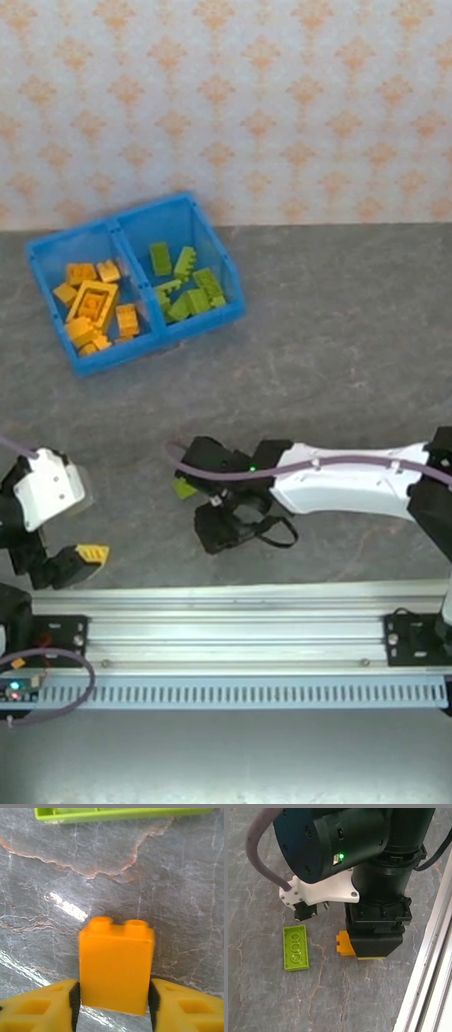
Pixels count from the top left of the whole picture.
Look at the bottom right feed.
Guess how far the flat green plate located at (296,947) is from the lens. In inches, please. 13.6 inches.
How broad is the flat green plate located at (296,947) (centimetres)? 3.3 centimetres.
